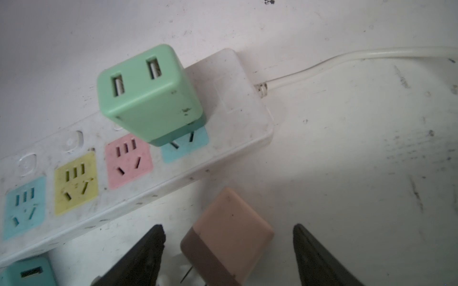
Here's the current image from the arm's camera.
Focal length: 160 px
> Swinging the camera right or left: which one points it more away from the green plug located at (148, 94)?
Right.
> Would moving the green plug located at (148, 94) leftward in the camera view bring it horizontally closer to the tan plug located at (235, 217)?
No.
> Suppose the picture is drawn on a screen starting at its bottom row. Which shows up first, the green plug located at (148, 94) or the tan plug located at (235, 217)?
The tan plug.
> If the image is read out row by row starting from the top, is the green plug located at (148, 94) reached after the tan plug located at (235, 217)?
No.
